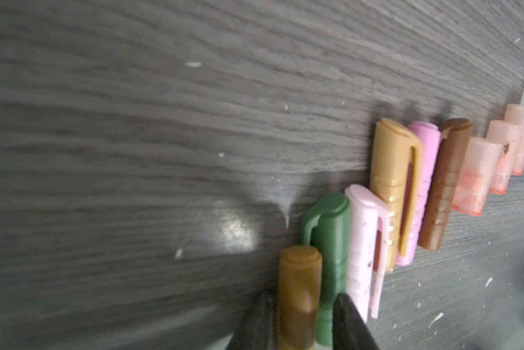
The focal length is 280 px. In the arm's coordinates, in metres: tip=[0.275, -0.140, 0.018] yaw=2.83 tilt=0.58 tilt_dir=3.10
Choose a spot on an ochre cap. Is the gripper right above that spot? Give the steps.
Ochre cap: at (298, 304)
Where the gripper would land: (297, 313)
Gap right in the image ≈ -0.003 m
Gap up in the image ≈ 0.010 m
Image right, in the arm's axes = (cos(yaw), sin(yaw)) = (cos(2.83), sin(2.83)) = (-0.952, 0.307)
Image up, in the arm's axes = (-sin(yaw), cos(yaw)) = (-0.307, -0.952)
Move = gap right × image right + gap up × image up = -0.003 × (-0.952, 0.307) + 0.010 × (-0.307, -0.952) = (0.000, -0.010) m
New position = tip + move = (0.275, -0.140) + (0.000, -0.010) = (0.275, -0.150) m
Length of the move = √(0.000² + (-0.010)²) = 0.010 m
Lined up (within 0.02 m)? 0.010 < 0.02, so yes
